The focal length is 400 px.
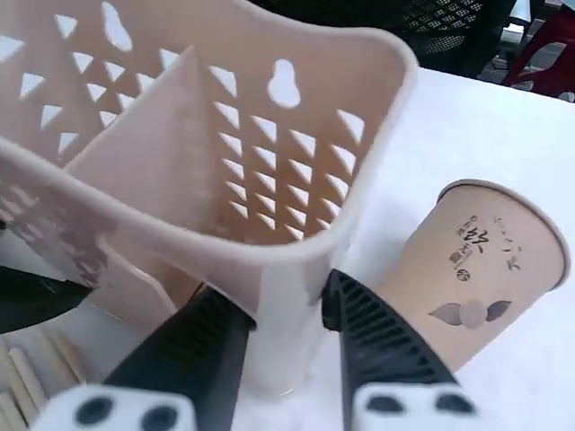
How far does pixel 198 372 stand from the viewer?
0.09m

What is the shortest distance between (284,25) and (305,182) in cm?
6.7

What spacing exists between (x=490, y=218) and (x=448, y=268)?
0.106ft

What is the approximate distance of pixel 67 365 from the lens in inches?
7.97

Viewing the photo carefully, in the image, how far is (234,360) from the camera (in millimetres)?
101

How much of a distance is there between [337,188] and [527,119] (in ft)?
0.76

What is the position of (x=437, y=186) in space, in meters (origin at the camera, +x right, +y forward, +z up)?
(0.098, 0.281, 0.020)

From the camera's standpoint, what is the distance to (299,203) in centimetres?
19.6

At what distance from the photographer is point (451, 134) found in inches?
12.16

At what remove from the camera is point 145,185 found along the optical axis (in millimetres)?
181

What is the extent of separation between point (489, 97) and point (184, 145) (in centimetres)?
26.4

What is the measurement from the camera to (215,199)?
0.22 metres

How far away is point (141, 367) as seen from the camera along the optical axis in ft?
0.28

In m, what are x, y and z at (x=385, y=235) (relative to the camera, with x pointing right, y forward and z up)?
(0.057, 0.257, -0.013)

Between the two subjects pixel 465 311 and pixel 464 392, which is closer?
pixel 464 392

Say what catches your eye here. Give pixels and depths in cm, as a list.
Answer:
- basket (224, 162): 20.6 cm

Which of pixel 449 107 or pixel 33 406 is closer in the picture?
pixel 33 406
